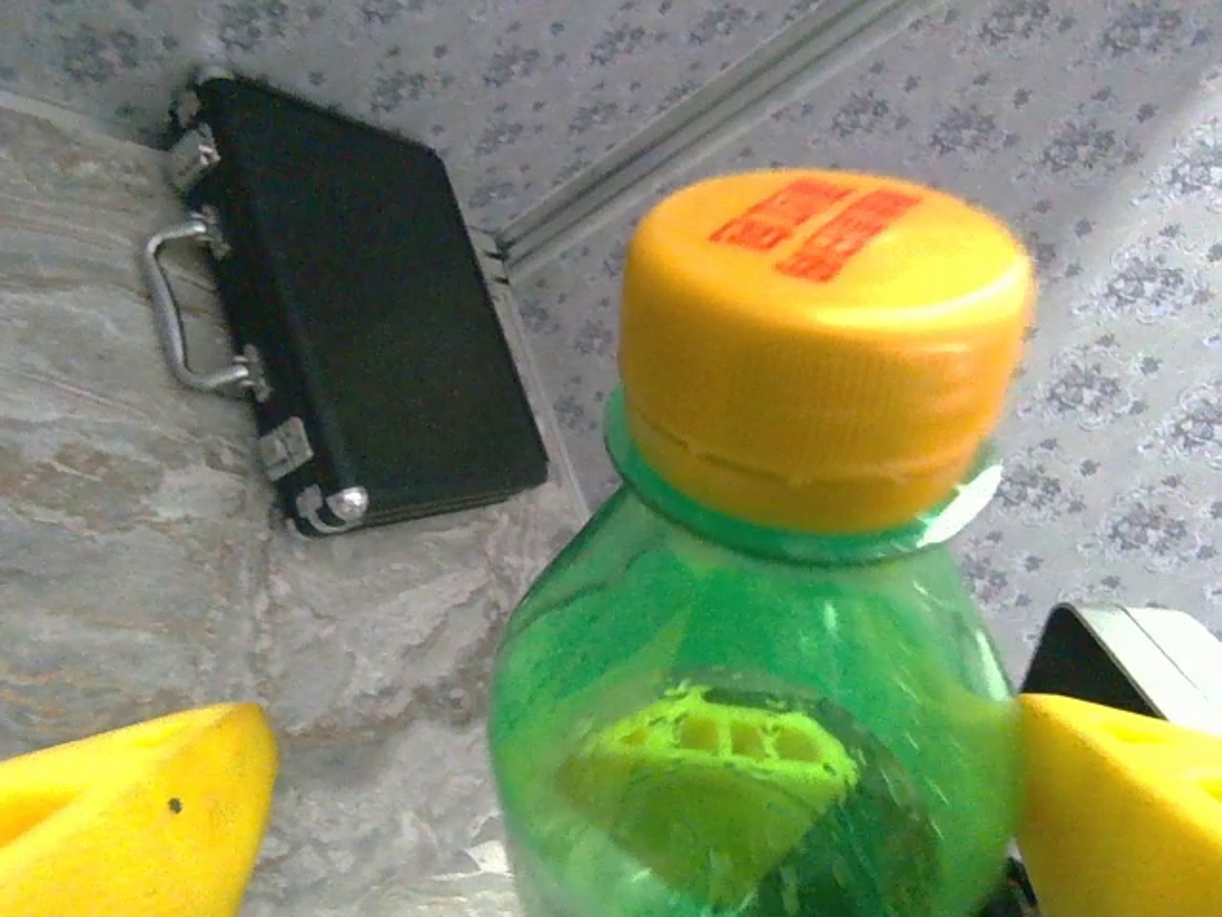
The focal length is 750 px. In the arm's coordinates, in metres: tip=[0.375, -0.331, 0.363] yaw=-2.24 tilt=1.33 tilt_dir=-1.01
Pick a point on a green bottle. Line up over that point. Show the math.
Green bottle: at (745, 726)
Where the gripper would land: left of the picture
Error right in the picture ≈ -0.004 m
Error up in the picture ≈ -0.005 m
Picture right, in the arm's axes = (cos(yaw), sin(yaw)) = (cos(-2.24), sin(-2.24)) = (-0.620, -0.784)
Picture up, in the arm's axes = (-sin(yaw), cos(yaw)) = (0.784, -0.620)
Move = error right × picture right + error up × picture up = -0.004 × (-0.620, -0.784) + (-0.005) × (0.784, -0.620) = (-0.001, 0.006) m
New position = tip + move = (0.375, -0.331) + (-0.001, 0.006) = (0.374, -0.325) m
Distance to move = √((-0.001)² + 0.006²) = 0.006 m
Already lined up (within 0.02 m)? 0.006 < 0.02, so yes
